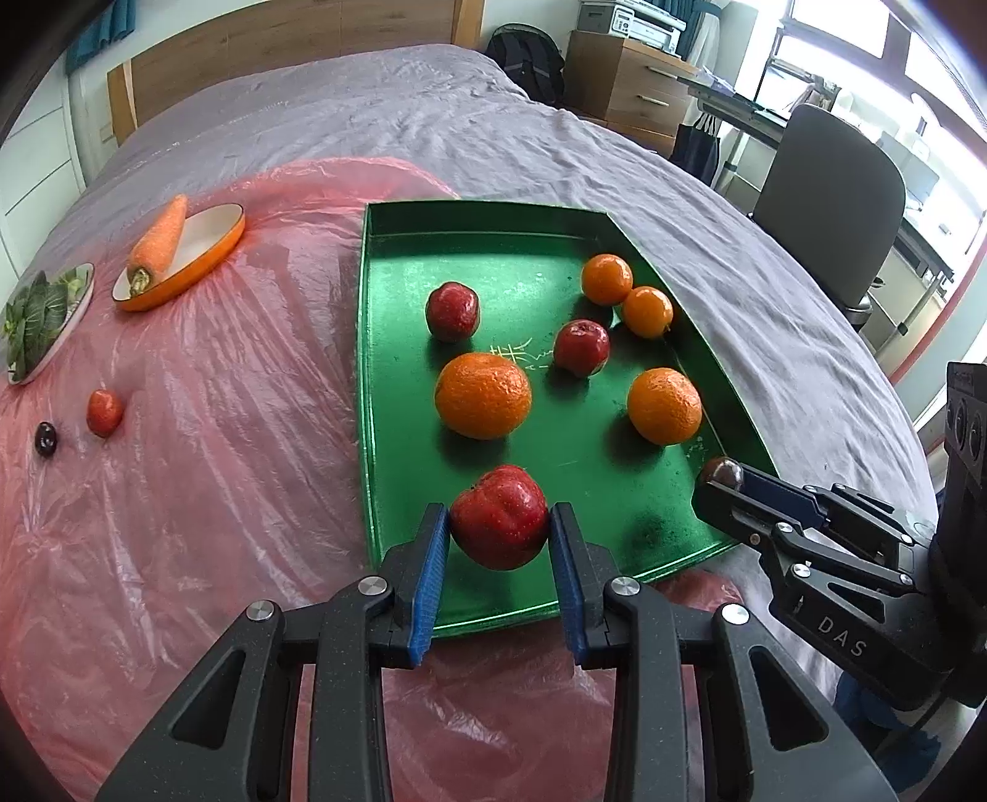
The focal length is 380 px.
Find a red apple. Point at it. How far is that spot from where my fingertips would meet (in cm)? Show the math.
Where the fingertips would meet: pixel (494, 515), depth ≈ 13.1 cm
Red apple: pixel (498, 519), depth ≈ 10.9 cm
Forward = object depth - fingertip depth = 10.9 - 13.1 = -2.2 cm
Right of the fingertips ≈ 0.1 cm
Down from the fingertips ≈ -0.5 cm
Straight-line distance = √(forward² + right² + down²) = √((-2.2)² + 0.1² + (-0.5)²) = 2.3 cm
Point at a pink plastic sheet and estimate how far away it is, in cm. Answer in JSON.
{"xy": [221, 496], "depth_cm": 14.1}
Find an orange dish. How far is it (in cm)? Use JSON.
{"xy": [210, 232], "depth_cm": 28.1}
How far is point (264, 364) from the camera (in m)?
0.193
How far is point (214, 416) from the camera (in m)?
0.169
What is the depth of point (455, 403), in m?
0.169
